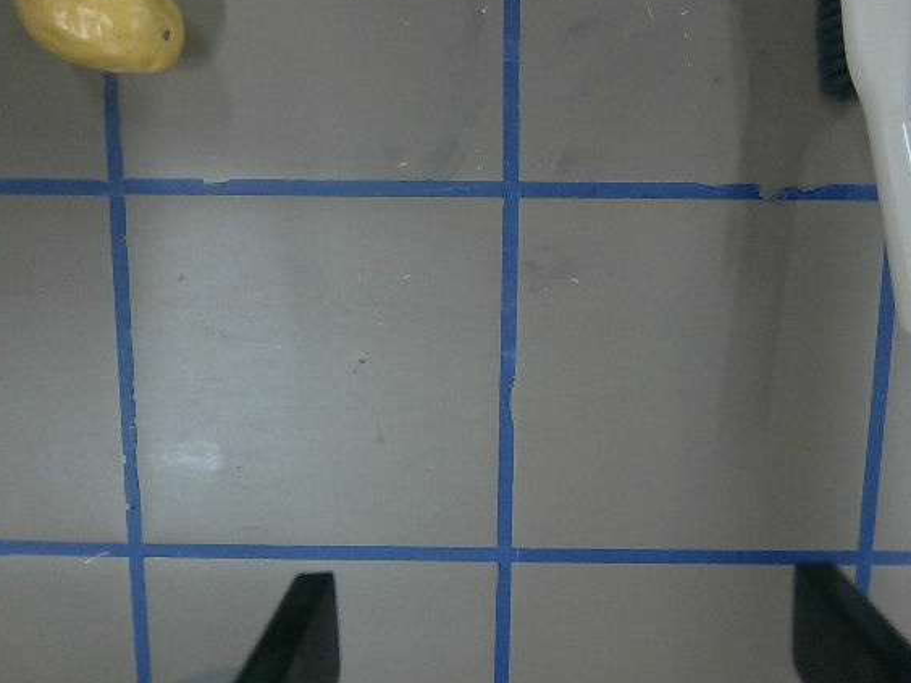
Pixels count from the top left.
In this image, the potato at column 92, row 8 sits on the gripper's left.
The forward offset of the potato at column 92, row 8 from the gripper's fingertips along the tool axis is 0.25m.
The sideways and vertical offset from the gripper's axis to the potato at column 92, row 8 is 0.23m left and 0.19m up.
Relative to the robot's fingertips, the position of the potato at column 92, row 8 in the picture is higher.
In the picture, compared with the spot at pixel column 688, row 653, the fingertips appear higher.
